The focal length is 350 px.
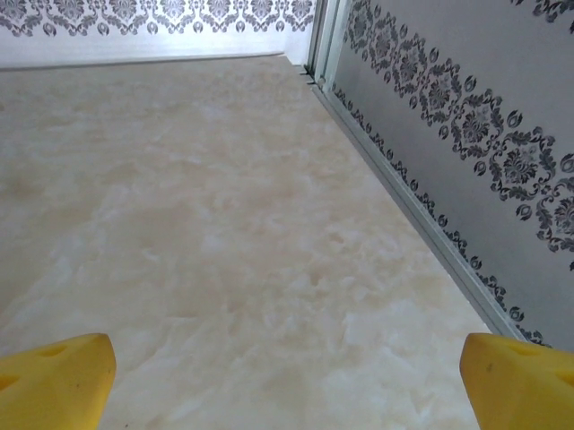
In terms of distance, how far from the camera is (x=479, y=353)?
87mm

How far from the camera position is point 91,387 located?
0.083 m

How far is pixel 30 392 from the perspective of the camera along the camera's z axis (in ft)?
0.210

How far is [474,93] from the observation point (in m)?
0.329

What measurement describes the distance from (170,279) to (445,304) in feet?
0.724

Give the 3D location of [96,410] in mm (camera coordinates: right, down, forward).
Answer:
(-47, 47, 85)

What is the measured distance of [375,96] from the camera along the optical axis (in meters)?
0.478

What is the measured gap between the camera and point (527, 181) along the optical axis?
295 millimetres

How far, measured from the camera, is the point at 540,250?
0.966ft

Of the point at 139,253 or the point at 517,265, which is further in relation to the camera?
the point at 517,265

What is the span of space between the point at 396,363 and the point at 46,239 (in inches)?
11.33

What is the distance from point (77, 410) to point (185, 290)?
0.192 m

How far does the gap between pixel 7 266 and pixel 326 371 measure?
0.815 ft

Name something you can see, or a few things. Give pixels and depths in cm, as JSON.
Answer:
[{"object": "metal frame rail", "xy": [404, 192], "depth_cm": 42.4}]

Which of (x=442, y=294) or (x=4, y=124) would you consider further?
(x=4, y=124)

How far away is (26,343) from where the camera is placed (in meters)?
0.229

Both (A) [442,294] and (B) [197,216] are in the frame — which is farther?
(B) [197,216]

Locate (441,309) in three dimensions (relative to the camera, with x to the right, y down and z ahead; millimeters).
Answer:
(124, 73, 283)
